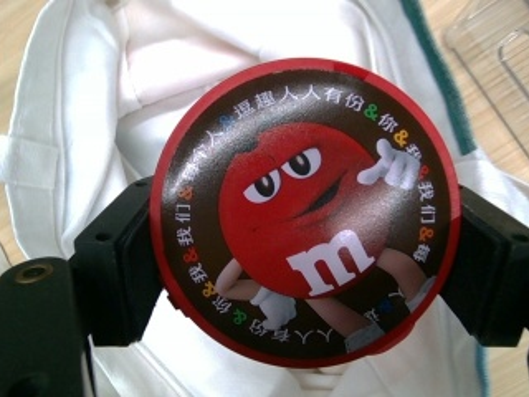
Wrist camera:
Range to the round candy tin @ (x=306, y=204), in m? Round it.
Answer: It's roughly 0.07 metres from the lens.
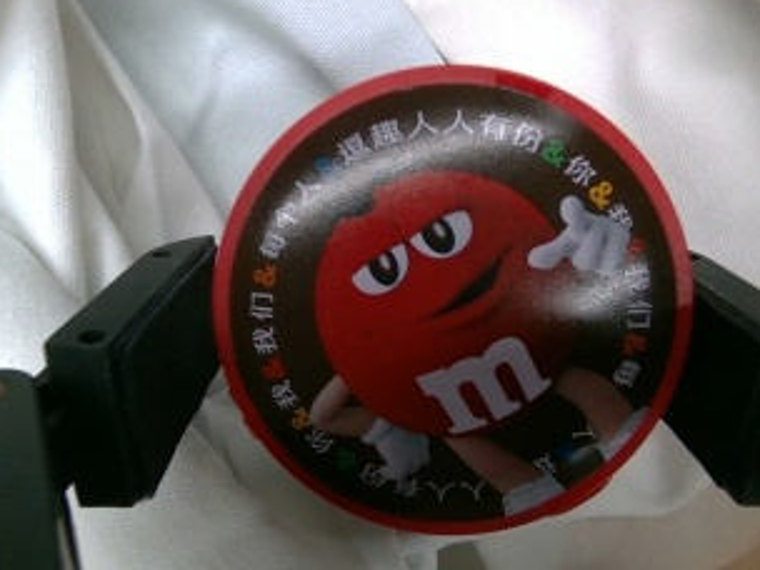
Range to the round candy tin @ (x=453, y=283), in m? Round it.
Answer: It's roughly 0.07 metres from the lens.
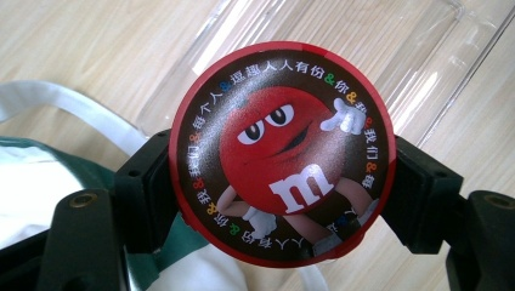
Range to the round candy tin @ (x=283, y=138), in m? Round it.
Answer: It's roughly 0.07 metres from the lens.
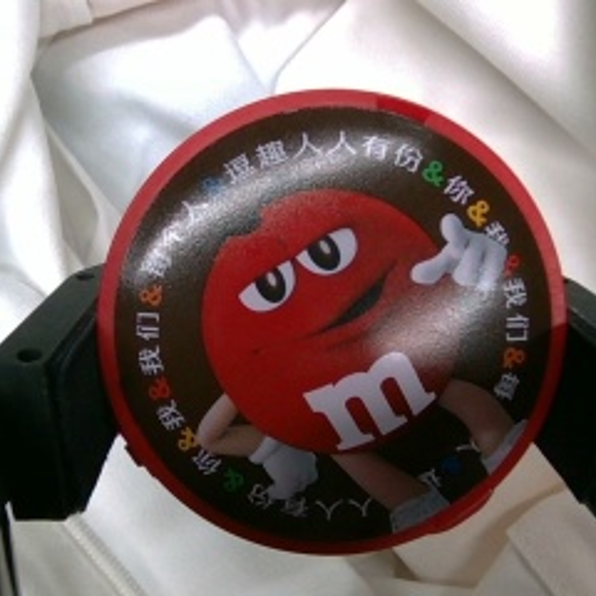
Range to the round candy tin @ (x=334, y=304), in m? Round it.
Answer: It's roughly 0.07 metres from the lens.
